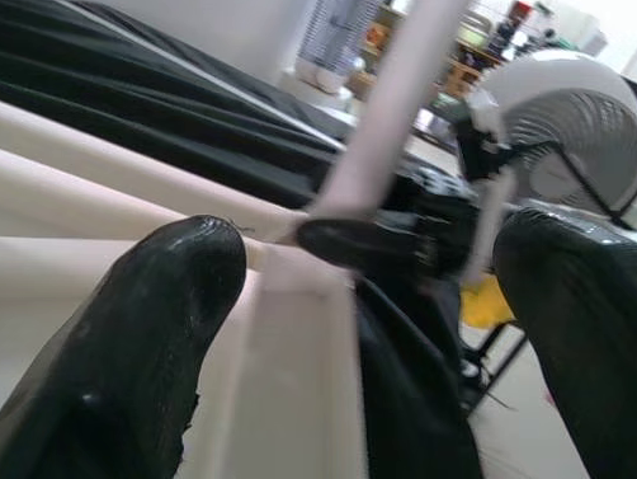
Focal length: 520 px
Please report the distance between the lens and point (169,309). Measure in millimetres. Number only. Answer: 69
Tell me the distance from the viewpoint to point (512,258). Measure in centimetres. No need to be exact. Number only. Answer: 9
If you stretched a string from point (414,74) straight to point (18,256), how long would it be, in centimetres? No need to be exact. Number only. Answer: 23
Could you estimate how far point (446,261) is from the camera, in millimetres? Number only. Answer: 291
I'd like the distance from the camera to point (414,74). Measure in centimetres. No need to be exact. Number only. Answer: 29
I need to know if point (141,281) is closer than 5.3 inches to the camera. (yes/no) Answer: yes
